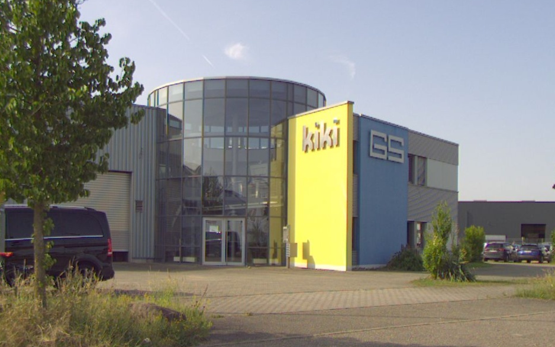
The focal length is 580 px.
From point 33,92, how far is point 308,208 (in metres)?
21.2

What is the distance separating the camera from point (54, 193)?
267 inches

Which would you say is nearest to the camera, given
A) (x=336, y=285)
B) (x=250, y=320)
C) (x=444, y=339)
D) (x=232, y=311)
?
(x=444, y=339)

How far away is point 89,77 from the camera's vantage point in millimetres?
7113

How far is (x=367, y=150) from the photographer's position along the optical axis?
28.2m

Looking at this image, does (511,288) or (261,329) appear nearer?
(261,329)

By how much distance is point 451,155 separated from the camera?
35.9 meters

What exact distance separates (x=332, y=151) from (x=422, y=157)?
858 cm

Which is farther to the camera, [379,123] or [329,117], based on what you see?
[379,123]

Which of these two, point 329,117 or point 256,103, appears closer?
point 329,117

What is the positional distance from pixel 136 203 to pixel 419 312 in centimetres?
2119

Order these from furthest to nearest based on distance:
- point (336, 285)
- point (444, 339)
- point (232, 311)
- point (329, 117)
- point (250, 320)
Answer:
point (329, 117) → point (336, 285) → point (232, 311) → point (250, 320) → point (444, 339)

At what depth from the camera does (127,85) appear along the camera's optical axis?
7.35 meters

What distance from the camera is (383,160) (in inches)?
1150

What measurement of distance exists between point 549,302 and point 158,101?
2188 centimetres

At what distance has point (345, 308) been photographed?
1081cm

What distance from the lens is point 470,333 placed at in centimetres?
899

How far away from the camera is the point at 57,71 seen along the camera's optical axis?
22.3ft

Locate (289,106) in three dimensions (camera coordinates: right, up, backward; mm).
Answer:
(517, 3159, -29776)

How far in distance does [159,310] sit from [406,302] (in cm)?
601

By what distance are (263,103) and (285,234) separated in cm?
911

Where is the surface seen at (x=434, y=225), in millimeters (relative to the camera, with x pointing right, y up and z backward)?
(4828, -1610, -18944)

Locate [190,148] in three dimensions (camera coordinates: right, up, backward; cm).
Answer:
(-566, 155, -3734)
